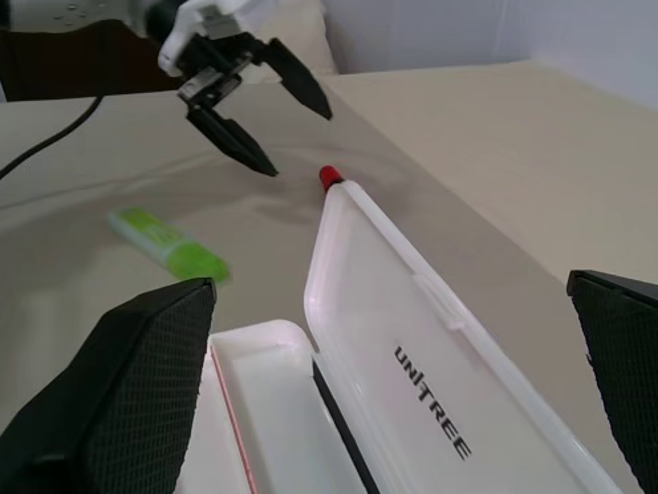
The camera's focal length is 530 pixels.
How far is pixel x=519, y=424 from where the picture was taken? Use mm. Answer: 154 millimetres
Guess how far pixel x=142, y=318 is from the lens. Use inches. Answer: 3.0 inches
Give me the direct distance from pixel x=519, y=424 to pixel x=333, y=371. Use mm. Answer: 109 millimetres
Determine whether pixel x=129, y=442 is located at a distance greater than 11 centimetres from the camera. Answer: no
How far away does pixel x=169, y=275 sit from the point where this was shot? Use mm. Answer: 359 millimetres
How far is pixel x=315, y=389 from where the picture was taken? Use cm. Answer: 27.0 centimetres
